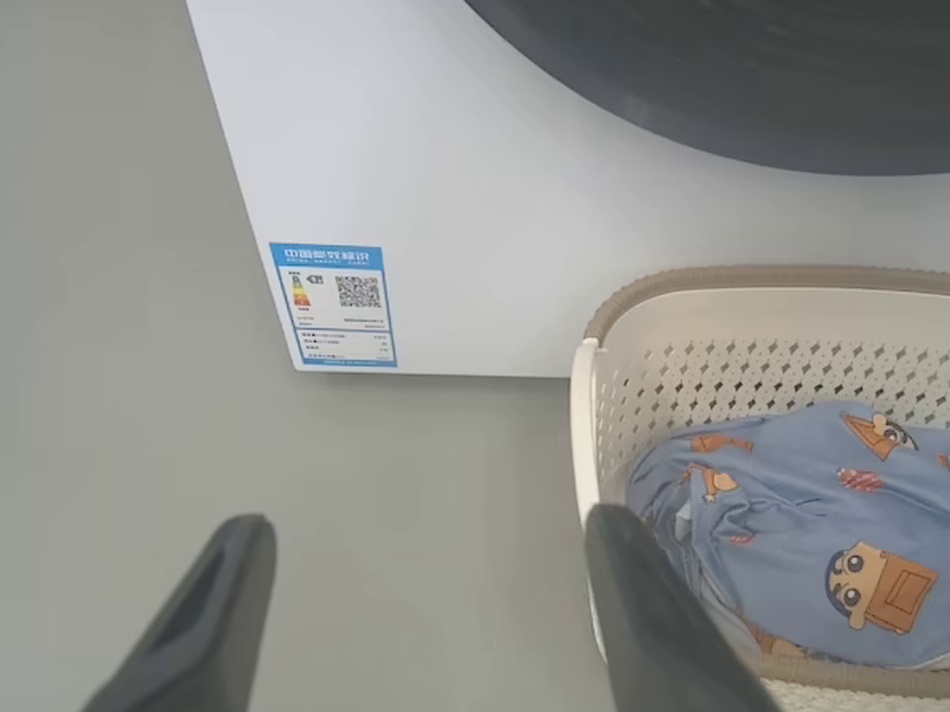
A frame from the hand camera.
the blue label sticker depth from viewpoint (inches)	19
